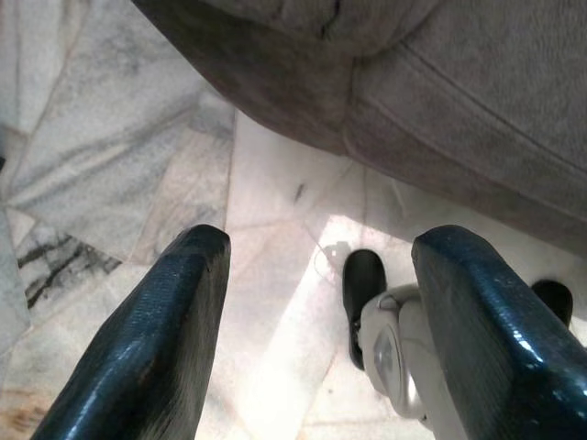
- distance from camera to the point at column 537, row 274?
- about 59.9 centimeters
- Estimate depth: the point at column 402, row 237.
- about 62.6 centimeters
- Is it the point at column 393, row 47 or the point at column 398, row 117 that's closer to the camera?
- the point at column 393, row 47
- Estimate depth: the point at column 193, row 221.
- about 65.9 centimeters
